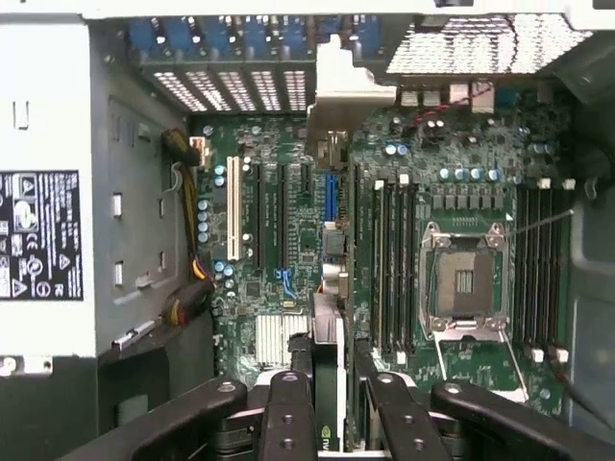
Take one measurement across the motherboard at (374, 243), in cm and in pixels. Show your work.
True size ≈ 31.8 cm
Opposite edges: (198, 234), (568, 253)
Size in the image = sqrt((568 - 198)^2 + (253 - 234)^2) = 370 px
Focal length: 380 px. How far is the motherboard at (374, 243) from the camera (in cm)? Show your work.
Depth = focal length * true size / size in the image = 380 * 31.8 / 370 = 32.7 cm
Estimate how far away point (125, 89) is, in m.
0.217
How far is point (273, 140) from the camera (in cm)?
32.5
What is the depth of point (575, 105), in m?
0.315
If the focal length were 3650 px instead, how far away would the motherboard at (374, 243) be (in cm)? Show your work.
Depth = focal length * true size / size in the image = 3650 * 31.8 / 370 = 313.7 cm
